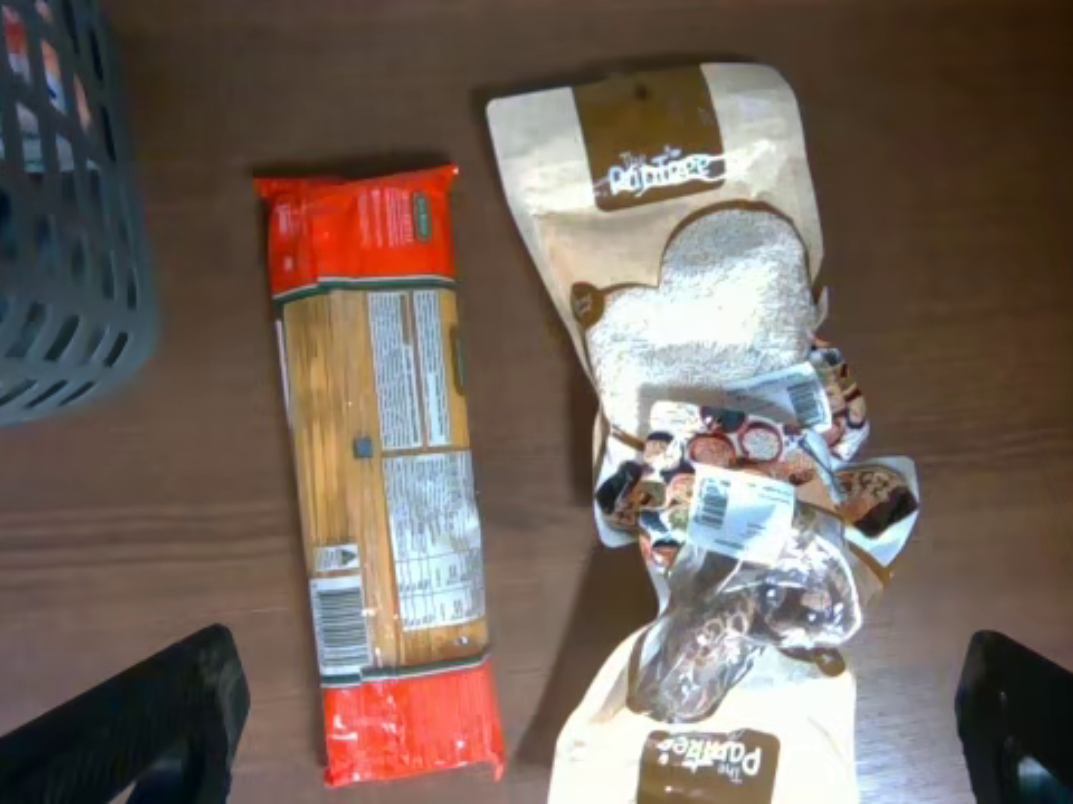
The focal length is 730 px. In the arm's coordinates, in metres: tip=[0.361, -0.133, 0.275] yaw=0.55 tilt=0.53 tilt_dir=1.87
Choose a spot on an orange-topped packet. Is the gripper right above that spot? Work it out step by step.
Orange-topped packet: at (358, 233)
Where the gripper would land: (528, 511)
Gap right in the image ≈ -0.082 m
Gap up in the image ≈ 0.132 m
Image right, in the arm's axes = (cos(yaw), sin(yaw)) = (cos(0.55), sin(0.55)) = (0.853, 0.523)
Image up, in the arm's axes = (-sin(yaw), cos(yaw)) = (-0.523, 0.853)
Move = gap right × image right + gap up × image up = -0.082 × (0.853, 0.523) + 0.132 × (-0.523, 0.853) = (-0.139, 0.070) m
Goal = tip + move = (0.361, -0.133) + (-0.139, 0.070) = (0.222, -0.063) m
Length of the move = √((-0.139)² + 0.070²) = 0.156 m
Lined up (within 0.02 m)? 0.156 ≥ 0.02, so no
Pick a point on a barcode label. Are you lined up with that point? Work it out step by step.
Barcode label: at (338, 621)
Where the gripper would land: (528, 511)
Gap right in the image ≈ -0.087 m
Gap up in the image ≈ -0.048 m
Image right, in the arm's axes = (cos(yaw), sin(yaw)) = (cos(0.55), sin(0.55)) = (0.853, 0.523)
Image up, in the arm's axes = (-sin(yaw), cos(yaw)) = (-0.523, 0.853)
Move = gap right × image right + gap up × image up = -0.087 × (0.853, 0.523) + (-0.048) × (-0.523, 0.853) = (-0.049, -0.086) m
Goal = tip + move = (0.361, -0.133) + (-0.049, -0.086) = (0.312, -0.219) m
Length of the move = √((-0.049)² + (-0.086)²) = 0.099 m
Lined up (within 0.02 m)? 0.099 ≥ 0.02, so no
